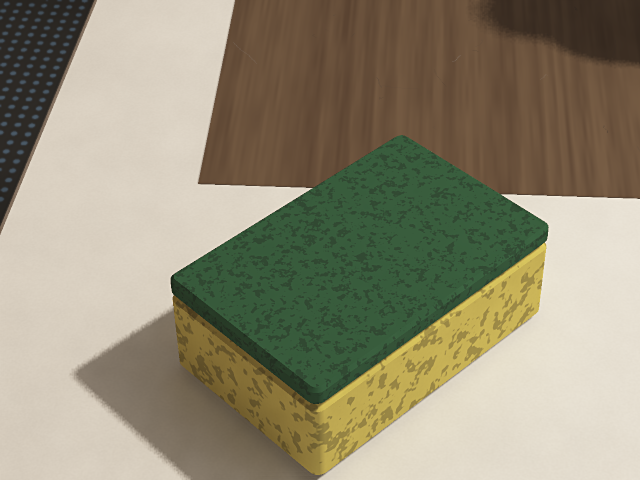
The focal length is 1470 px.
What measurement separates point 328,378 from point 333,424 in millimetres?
16

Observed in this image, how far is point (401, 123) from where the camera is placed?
49.0 cm

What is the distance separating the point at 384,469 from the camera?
38.2 centimetres

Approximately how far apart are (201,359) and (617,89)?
0.191 meters

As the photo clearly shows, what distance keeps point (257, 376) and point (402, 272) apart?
48 millimetres

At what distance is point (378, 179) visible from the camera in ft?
1.364

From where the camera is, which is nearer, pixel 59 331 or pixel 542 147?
pixel 59 331

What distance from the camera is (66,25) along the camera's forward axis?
2207 mm

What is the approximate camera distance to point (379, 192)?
0.412 m

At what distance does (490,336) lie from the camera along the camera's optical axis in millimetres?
408

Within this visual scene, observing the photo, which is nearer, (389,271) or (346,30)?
(389,271)

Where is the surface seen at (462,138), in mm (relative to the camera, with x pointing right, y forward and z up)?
(47, 484, 33)

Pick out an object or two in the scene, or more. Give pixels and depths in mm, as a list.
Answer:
- sponge (358, 299): 380 mm

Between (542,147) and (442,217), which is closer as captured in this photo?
(442,217)

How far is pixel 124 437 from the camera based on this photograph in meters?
0.392

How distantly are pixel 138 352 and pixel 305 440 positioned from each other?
66mm

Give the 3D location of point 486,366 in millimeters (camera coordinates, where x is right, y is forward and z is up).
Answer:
(46, 409, -35)

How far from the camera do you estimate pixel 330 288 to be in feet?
1.257
